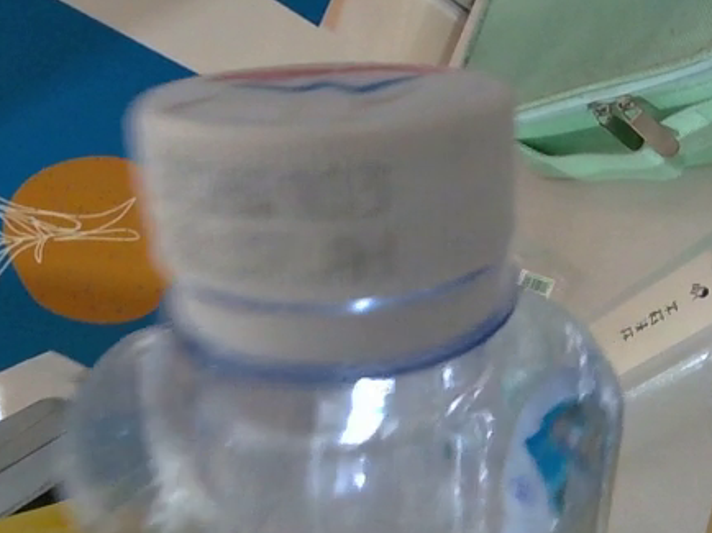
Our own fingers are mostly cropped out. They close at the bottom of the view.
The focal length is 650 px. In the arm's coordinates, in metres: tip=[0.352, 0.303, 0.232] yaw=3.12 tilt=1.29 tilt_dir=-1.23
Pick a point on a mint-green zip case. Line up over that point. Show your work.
Mint-green zip case: pixel (698, 27)
Where the gripper would land: right of the image
Error right in the image ≈ 0.024 m, ignoring height (the point only appears left of the landing spot because of the viewpoint)
Error up in the image ≈ 0.229 m
Image right, in the arm's axes = (cos(yaw), sin(yaw)) = (cos(3.12), sin(3.12)) = (-1.000, 0.022)
Image up, in the arm's axes = (-sin(yaw), cos(yaw)) = (-0.022, -1.000)
Move = error right × image right + error up × image up = 0.024 × (-1.000, 0.022) + 0.229 × (-0.022, -1.000) = (-0.029, -0.228) m
Target = tip + move = (0.352, 0.303) + (-0.029, -0.228) = (0.323, 0.075) m
Length of the move = √((-0.029)² + (-0.228)²) = 0.230 m
Lined up already (within 0.02 m)? 0.230 ≥ 0.02, so no
